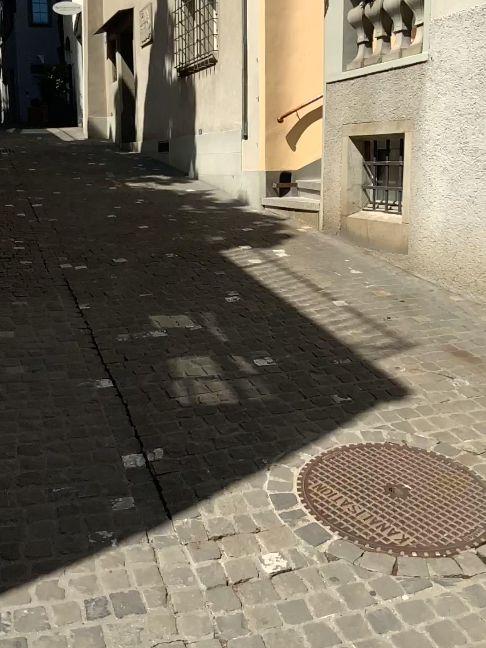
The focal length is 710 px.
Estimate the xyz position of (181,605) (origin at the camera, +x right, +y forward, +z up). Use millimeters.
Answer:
(-178, 2094, -807)

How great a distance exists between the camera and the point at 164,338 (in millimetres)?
4156

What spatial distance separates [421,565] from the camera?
231 cm

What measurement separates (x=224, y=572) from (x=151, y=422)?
1.05 meters

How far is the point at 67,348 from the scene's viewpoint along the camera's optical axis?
396cm

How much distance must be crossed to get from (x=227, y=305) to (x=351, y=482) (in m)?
2.21

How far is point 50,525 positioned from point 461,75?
3978 millimetres

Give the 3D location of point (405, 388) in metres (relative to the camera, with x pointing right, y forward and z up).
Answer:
(0.80, 3.56, -0.32)

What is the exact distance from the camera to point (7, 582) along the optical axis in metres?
2.12

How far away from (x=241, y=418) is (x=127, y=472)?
2.09ft

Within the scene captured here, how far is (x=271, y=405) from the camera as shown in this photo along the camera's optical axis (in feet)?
11.0

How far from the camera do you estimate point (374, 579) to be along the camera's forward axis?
224 centimetres

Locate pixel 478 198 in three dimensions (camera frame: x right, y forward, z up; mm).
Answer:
(1565, 4733, 836)

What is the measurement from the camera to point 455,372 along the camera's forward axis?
3744mm

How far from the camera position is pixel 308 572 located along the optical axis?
7.40ft

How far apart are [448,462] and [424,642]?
3.32ft

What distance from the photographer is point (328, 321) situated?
448 centimetres
